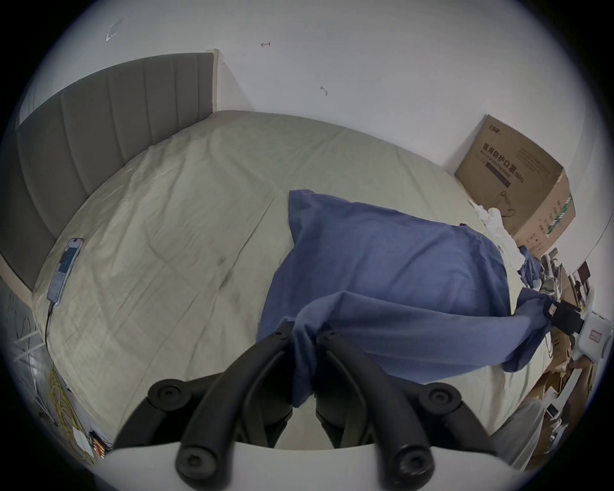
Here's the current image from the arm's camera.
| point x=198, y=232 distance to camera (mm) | 245 |
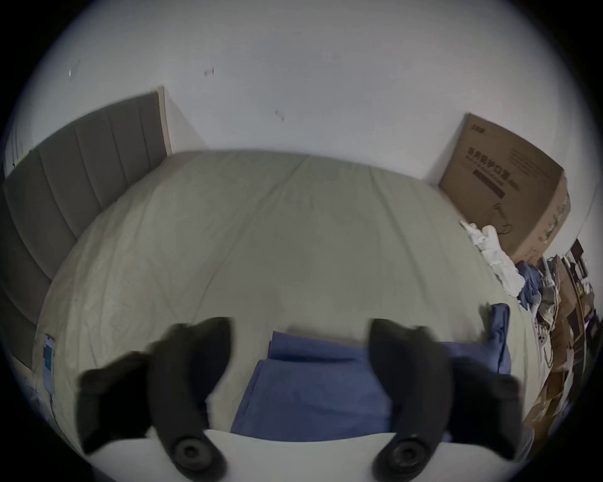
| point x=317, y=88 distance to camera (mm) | 554 |
